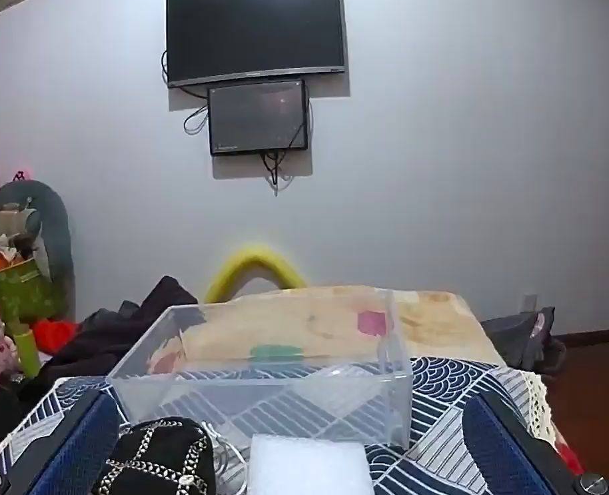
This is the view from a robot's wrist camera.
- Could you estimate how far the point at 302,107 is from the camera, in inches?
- Around 60.8in
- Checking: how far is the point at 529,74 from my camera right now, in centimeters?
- Around 152.7cm
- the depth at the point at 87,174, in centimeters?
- Around 168.8cm
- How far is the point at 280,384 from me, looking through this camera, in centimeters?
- Around 28.9cm
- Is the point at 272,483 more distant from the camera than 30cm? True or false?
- False
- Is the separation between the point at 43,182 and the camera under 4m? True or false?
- True
